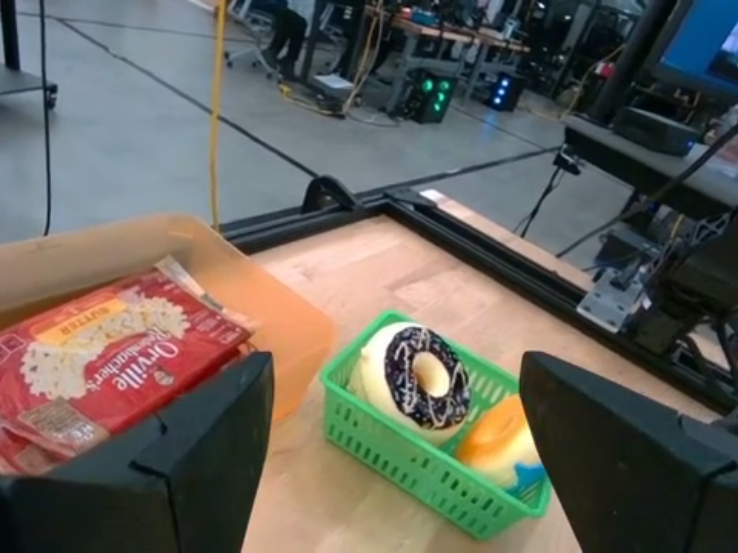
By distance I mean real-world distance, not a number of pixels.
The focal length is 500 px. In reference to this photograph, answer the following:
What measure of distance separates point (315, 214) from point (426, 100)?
4.677m

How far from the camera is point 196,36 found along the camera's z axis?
16.766ft

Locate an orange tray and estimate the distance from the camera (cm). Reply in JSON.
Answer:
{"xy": [269, 300], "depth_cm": 37.3}

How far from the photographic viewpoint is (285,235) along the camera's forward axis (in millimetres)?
548

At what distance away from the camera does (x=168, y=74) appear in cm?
391.1

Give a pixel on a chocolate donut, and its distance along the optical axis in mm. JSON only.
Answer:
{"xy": [415, 377], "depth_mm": 320}

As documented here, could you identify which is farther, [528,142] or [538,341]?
[528,142]

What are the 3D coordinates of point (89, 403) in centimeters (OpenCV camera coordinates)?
(-16.2, 7.3, 28.0)

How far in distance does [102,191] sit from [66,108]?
1.040m

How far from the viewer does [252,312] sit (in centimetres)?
38.4

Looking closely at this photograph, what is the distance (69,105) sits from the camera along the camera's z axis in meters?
2.885

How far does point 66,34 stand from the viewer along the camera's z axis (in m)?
4.014

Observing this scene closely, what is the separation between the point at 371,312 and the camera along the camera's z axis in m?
0.490

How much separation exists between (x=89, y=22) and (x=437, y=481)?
5.490 m

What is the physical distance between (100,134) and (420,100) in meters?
3.138

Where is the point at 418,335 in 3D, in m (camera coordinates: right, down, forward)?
(0.033, 0.040, 0.336)

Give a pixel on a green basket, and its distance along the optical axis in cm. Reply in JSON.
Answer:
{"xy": [423, 470], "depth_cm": 30.5}

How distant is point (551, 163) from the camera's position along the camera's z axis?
4.860m

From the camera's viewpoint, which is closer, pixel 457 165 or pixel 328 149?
pixel 328 149

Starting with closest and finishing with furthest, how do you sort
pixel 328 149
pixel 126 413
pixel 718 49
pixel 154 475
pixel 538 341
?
pixel 154 475 → pixel 126 413 → pixel 538 341 → pixel 718 49 → pixel 328 149
